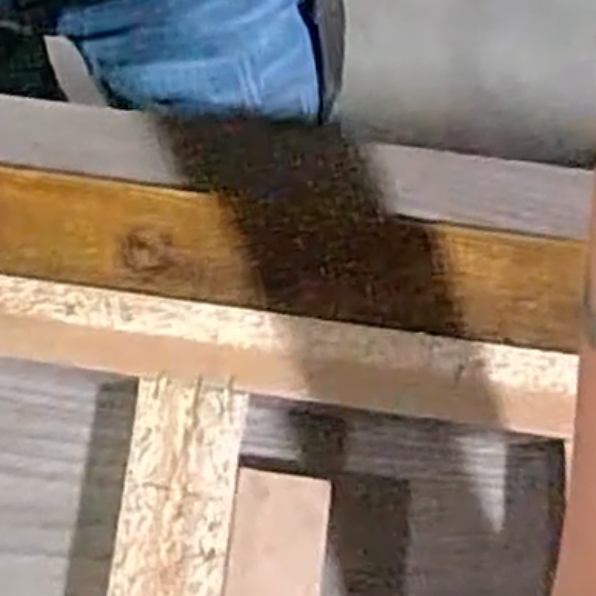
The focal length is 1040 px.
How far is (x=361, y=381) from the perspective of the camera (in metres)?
0.369

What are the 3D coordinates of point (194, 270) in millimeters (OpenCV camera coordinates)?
(-38, -10, 380)

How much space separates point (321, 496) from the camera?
1.175ft

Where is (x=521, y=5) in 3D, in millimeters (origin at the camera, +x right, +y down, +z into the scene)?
(284, -378, 1412)

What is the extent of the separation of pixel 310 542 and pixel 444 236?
0.127 meters

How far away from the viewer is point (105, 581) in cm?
35.0

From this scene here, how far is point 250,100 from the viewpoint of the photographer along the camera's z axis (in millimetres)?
579

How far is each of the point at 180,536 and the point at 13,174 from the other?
150 mm

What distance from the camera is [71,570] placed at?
351mm

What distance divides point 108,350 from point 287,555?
9.4 cm

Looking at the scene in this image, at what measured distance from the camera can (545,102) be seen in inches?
54.91

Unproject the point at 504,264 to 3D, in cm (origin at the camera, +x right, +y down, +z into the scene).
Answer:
(7.4, -1.2, 39.6)

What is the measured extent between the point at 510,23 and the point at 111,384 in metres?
1.164

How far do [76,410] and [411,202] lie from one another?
15.0 cm

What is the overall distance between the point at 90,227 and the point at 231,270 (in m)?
0.055

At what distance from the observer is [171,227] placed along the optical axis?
38.4cm

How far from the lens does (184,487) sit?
34.8 cm

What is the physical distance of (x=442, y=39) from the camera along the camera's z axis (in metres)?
1.445
